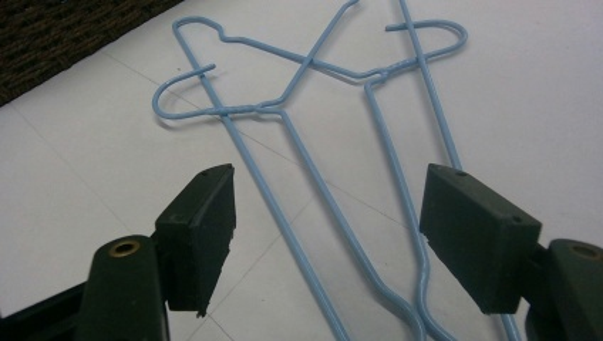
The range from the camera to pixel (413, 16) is 26.7 centimetres.
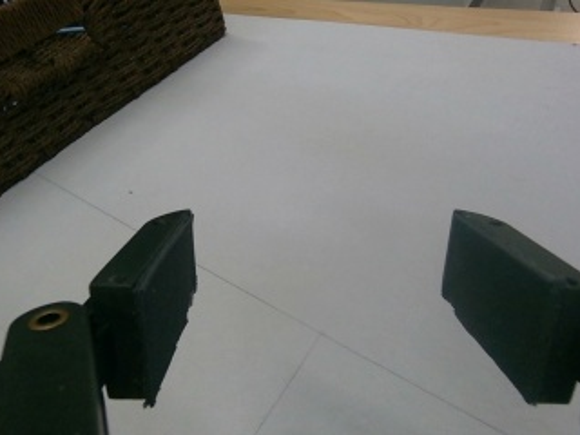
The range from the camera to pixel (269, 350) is 18.7 centimetres.
